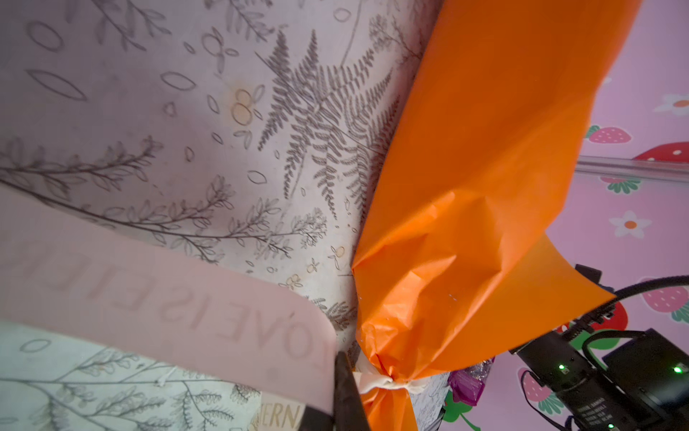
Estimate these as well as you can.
Depth reading at the spot at (266, 191)?
[1] 12.5 centimeters [2] 53.0 centimeters [3] 25.7 centimeters
Answer: 1
Say which is nearer to the lens: the spot at (229, 78) or the spot at (271, 191).
[1] the spot at (229, 78) [2] the spot at (271, 191)
Answer: 1
Looking at this photo, what's the depth of the spot at (305, 84)?
[1] 12.3 centimeters [2] 61.6 centimeters [3] 21.1 centimeters [4] 36.0 centimeters
Answer: 1
Camera distance of the spot at (96, 393)?
[1] 9.8 centimeters [2] 36.3 centimeters [3] 18.9 centimeters
Answer: 1
what depth is the spot at (275, 43) at
[1] 80.9 centimeters [2] 10.8 centimeters [3] 21.2 centimeters [4] 41.4 centimeters
Answer: 2
